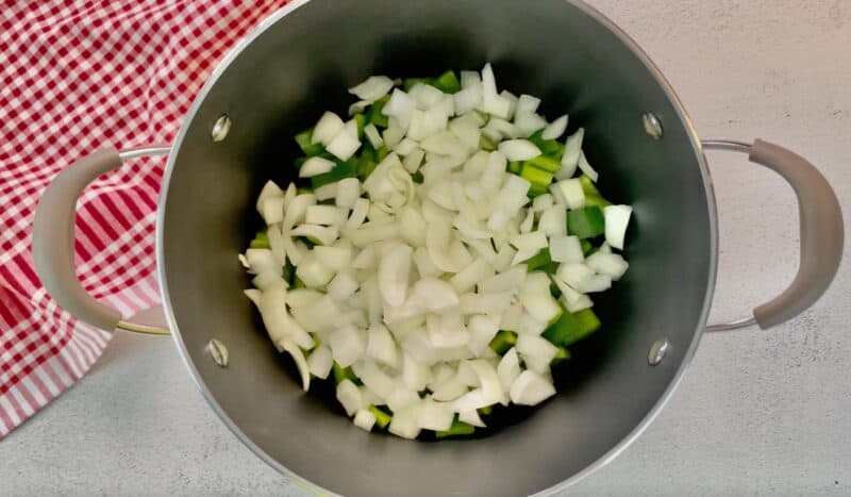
[request] how far the chopped onion near <570, 154> from the onion piece near <395, 275>
Measure in centimeters.
[reply] It's about 11.6 cm.
[request] For this image, determine the depth of the pot handle near <63, 238>. Measure in centimeters.
[reply] That's 44.1 cm.
[request] Could you estimate how far the point at <96, 420> is from the camera? Measure in centimeters.
[reply] 56.3 cm, roughly.
